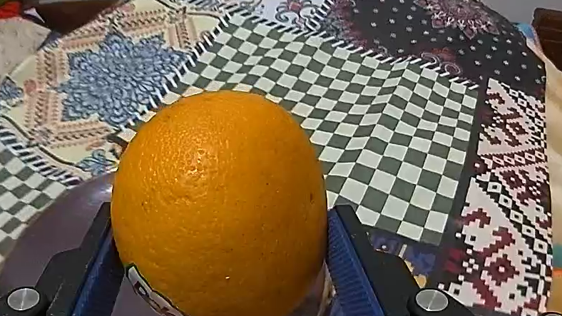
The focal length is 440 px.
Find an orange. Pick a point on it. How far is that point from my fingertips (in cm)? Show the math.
Where the fingertips would meet: at (226, 230), depth ≈ 12.9 cm
Orange: at (218, 206), depth ≈ 8.7 cm
Forward = object depth − fingertip depth = 8.7 − 12.9 = -4.2 cm
Right of the fingertips ≈ -0.2 cm
Down from the fingertips ≈ -1.7 cm
Total distance = √(forward² + right² + down²) = √((-4.2)² + (-0.2)² + (-1.7)²) = 4.5 cm
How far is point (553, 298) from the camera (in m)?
0.176
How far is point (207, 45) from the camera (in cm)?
43.9
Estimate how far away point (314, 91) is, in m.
0.372
